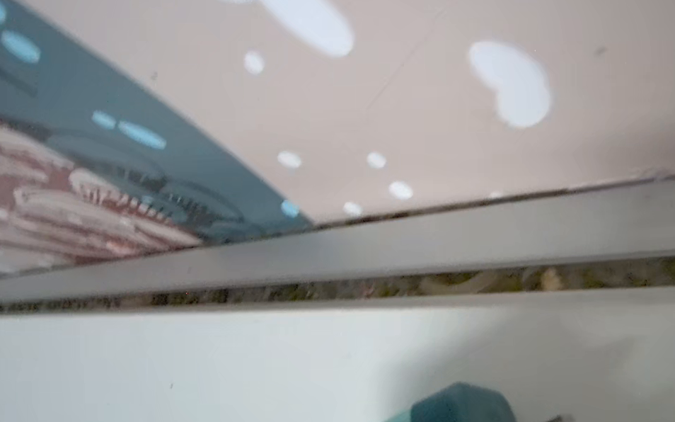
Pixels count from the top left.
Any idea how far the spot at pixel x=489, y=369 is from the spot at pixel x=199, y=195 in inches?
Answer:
They're about 6.2 inches apart.
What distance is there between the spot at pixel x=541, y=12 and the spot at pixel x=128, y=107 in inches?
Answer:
It's about 5.7 inches.
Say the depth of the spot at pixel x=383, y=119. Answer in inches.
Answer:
It's about 5.8 inches away.
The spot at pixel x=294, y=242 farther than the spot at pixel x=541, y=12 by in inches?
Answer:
The spot at pixel x=294, y=242 sits 4.8 inches further back.
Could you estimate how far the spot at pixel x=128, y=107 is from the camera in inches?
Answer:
It's 7.4 inches away.
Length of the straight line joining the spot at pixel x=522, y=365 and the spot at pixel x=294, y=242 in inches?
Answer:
~5.1 inches
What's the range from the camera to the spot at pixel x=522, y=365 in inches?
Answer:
Its depth is about 4.3 inches.
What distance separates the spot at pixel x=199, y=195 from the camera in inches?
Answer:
About 9.1 inches.
